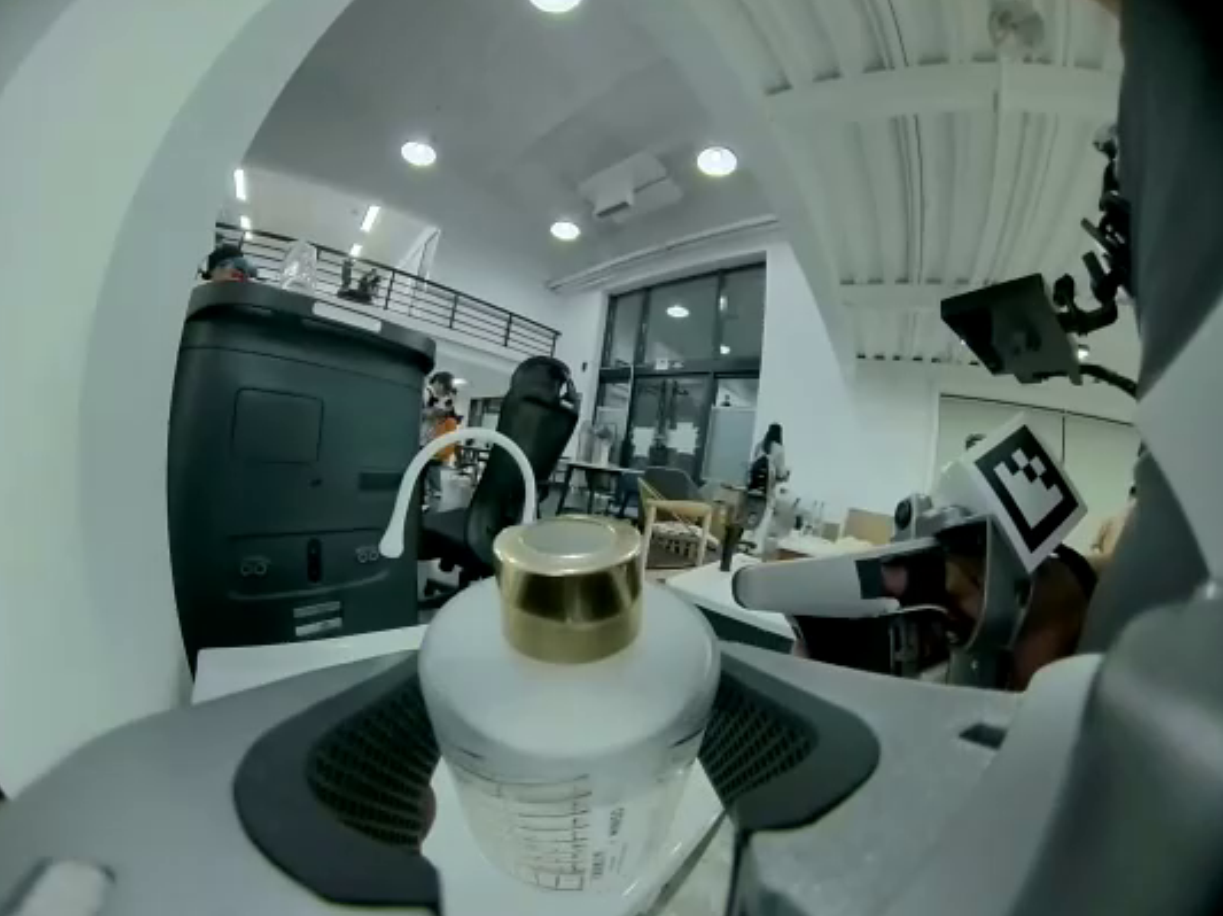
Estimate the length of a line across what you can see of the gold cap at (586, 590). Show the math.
Actual span ≈ 2.5 cm
Endpoints: (501, 590), (641, 590)
Apparent span = 641 − 501 = 140 px
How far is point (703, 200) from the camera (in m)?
4.165
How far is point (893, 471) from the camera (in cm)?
312.3
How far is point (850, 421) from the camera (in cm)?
346.1
